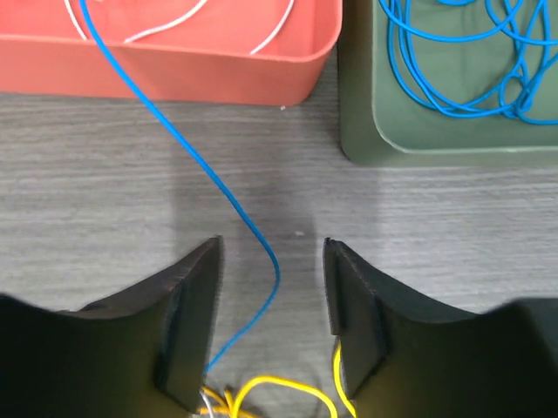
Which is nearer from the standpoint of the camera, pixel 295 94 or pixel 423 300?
pixel 423 300

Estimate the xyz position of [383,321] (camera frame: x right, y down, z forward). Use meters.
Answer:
(0.023, 0.025, 0.075)

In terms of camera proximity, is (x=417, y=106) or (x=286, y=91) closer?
(x=286, y=91)

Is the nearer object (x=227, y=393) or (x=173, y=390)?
(x=173, y=390)

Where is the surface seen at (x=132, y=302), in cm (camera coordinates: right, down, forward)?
(-3.4, 2.2, 7.8)

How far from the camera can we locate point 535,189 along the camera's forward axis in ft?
0.589

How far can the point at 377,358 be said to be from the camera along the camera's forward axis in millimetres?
79

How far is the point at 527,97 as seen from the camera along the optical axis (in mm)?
174

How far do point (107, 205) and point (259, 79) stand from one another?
9.9 cm

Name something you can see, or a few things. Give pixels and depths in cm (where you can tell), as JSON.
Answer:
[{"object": "blue cable", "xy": [219, 186]}, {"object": "red bin", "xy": [175, 61], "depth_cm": 12.0}, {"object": "green bin", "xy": [436, 144]}]

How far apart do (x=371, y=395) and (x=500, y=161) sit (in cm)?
11.9

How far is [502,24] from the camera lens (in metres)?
0.155

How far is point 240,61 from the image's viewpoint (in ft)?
0.383

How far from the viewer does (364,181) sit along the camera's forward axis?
17.5 cm

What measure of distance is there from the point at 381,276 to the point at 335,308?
0.159 feet

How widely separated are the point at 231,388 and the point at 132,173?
0.119 metres

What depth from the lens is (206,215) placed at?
0.563 feet

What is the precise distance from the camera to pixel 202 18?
16.9cm
